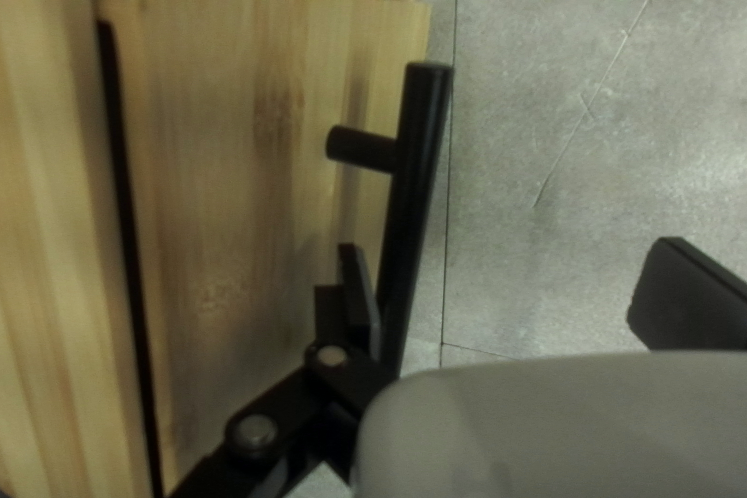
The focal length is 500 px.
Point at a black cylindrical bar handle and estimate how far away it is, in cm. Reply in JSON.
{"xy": [427, 76], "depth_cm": 11.5}
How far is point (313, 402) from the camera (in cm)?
10.2
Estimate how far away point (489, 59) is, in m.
0.195
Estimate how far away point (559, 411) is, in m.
0.074
